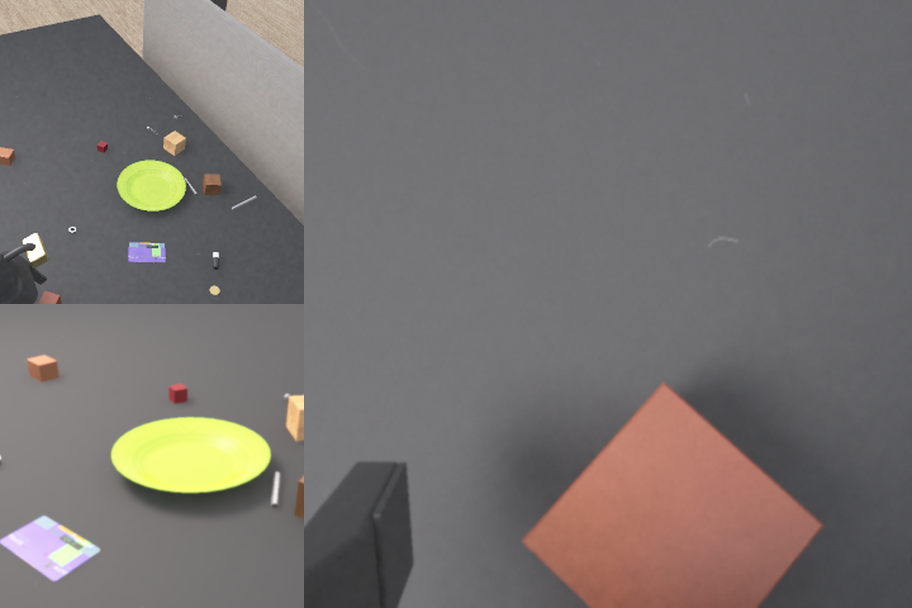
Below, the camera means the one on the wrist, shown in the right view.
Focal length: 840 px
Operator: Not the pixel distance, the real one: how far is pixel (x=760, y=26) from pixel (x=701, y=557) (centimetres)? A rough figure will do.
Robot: Roughly 13 cm in a straight line.
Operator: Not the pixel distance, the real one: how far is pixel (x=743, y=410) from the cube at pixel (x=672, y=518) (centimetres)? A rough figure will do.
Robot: Roughly 5 cm in a straight line.
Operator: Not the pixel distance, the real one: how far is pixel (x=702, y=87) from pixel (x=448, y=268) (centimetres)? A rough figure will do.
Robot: Roughly 7 cm in a straight line.
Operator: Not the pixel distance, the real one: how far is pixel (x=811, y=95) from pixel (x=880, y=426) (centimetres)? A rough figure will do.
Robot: Roughly 8 cm in a straight line.
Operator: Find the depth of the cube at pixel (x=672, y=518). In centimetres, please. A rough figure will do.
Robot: The camera is 14 cm from the cube at pixel (x=672, y=518).
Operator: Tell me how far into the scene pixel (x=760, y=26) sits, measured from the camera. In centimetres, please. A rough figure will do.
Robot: I'd say 20 cm.
